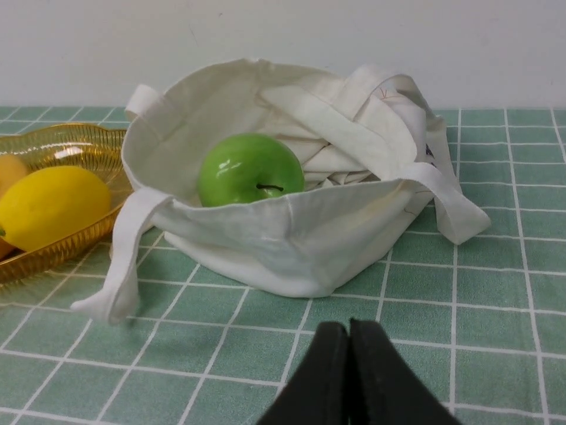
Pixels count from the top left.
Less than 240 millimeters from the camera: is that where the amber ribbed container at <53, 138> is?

nope

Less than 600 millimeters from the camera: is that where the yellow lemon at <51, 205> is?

yep

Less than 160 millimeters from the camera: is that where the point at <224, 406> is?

nope

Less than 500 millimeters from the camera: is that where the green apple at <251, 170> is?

yep

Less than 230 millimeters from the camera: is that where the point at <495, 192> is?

nope

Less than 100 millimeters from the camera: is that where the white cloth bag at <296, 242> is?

nope

